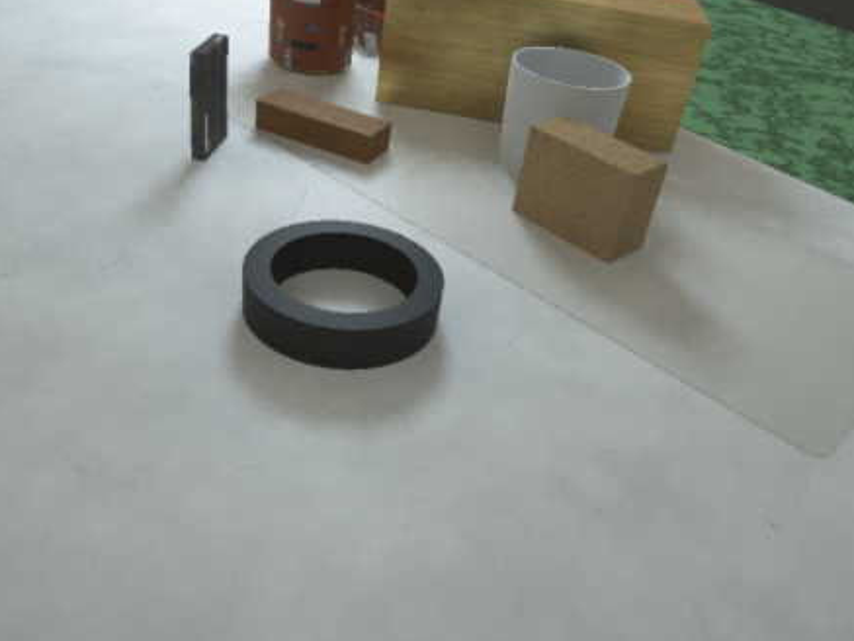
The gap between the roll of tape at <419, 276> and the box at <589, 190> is 116 mm.
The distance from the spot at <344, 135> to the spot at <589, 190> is 180 mm.
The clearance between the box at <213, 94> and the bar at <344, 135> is 27 mm.
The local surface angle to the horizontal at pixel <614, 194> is 90°.
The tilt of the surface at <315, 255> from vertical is 0°.
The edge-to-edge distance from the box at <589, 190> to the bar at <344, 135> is 109 mm.
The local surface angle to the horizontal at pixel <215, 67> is 90°.
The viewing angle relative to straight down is 55°.
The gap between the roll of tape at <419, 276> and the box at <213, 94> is 132 mm.
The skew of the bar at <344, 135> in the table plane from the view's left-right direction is 25°.
